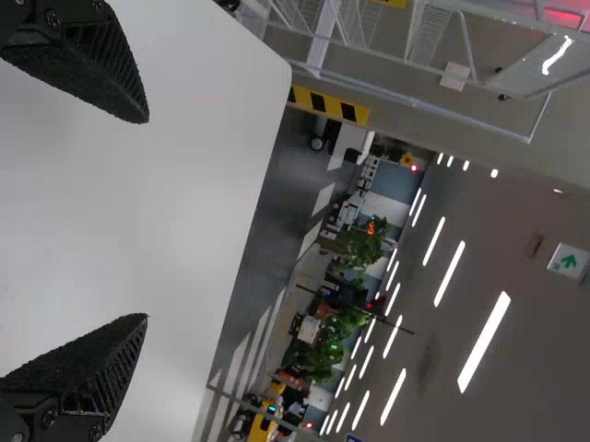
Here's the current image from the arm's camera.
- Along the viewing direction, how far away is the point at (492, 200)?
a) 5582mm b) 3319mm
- a
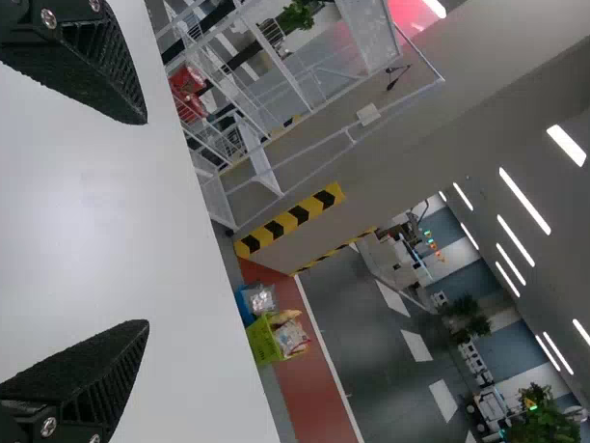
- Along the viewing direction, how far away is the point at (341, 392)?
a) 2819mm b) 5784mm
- a
